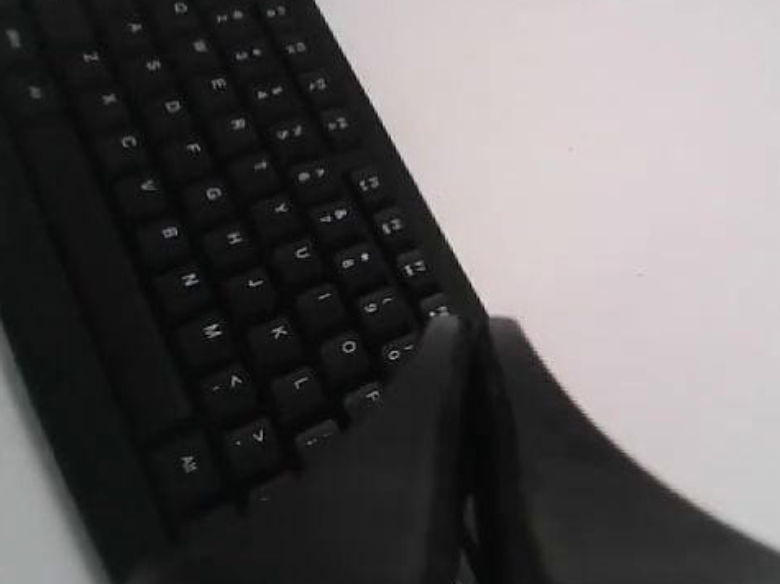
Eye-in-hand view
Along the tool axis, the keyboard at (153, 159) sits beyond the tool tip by 17.6 centimetres.
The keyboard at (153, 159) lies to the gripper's left.
